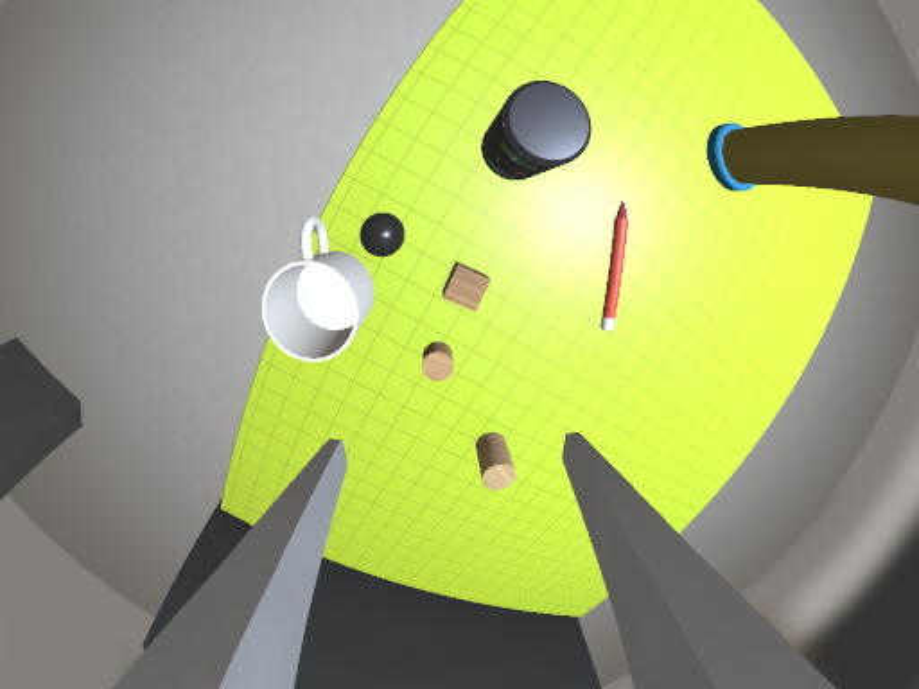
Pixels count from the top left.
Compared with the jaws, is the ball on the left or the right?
left
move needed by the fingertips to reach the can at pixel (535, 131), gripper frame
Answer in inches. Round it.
2 inches to the right / 5 inches up / 6 inches forward
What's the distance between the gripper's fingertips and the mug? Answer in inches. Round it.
12 inches
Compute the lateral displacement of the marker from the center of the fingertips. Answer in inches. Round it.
7 inches to the right
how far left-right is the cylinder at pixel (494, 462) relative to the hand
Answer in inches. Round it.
2 inches to the right
